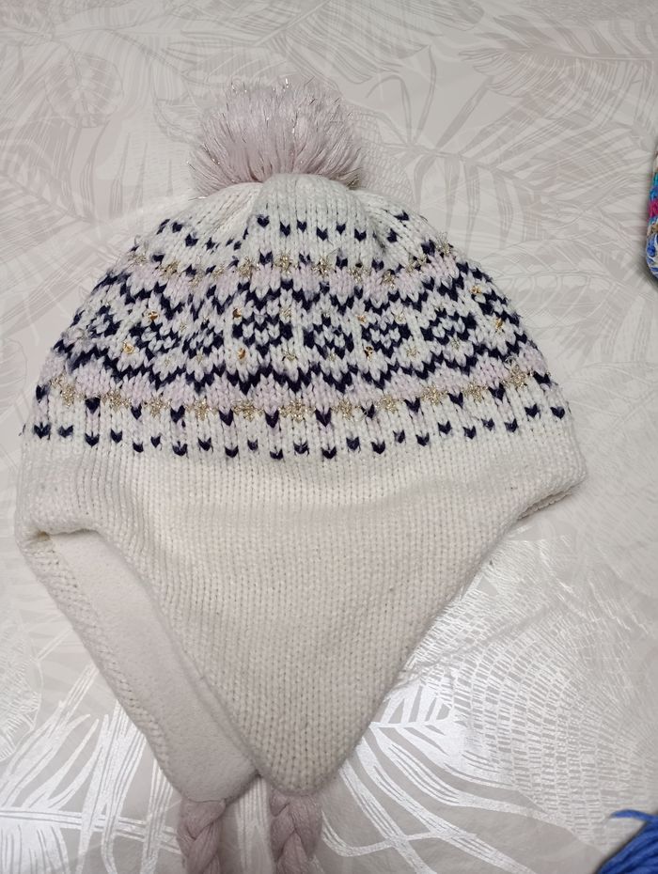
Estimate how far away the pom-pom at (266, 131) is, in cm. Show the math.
Opposite edges: (192, 157), (360, 148)
Physical size ≈ 8.2 cm
Size in the image = √((360 - 192)² + (157 - 148)²) = 168 px
Focal length ≈ 710 px
Distance = focal length × physical size / size in the image = 710 × 8.2 / 168 = 34.7 cm
